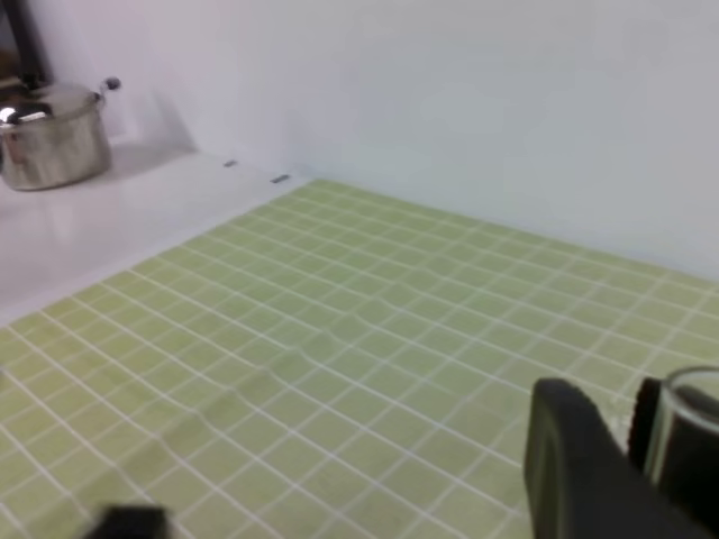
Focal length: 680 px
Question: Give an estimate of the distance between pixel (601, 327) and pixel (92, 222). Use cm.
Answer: about 74.0cm

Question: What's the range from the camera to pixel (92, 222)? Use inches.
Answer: about 40.4in

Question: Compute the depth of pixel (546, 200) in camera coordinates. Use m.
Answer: about 0.798m

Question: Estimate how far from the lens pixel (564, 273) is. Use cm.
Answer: about 74.0cm

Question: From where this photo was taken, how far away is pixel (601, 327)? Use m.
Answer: about 0.647m

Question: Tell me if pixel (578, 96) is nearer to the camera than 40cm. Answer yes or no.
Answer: no

